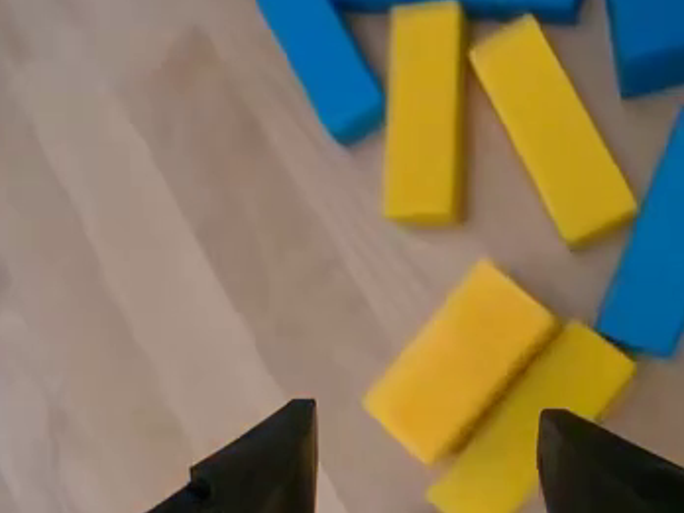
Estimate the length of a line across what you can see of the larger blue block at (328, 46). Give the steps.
Actual size: about 2.5 cm
Endpoints: (291, 67), (350, 35)
Apparent size = sqrt((350 - 291)^2 + (67 - 35)^2) = 67 px
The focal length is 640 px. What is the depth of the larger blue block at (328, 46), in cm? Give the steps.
Depth = focal length * actual size / apparent size = 640 * 2.5 / 67 = 23.9 cm
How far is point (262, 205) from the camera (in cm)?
25.5
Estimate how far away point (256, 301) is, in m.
0.252
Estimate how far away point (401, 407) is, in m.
0.198
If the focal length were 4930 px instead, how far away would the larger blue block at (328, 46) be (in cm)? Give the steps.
Depth = focal length * actual size / apparent size = 4930 * 2.5 / 67 = 184.0 cm
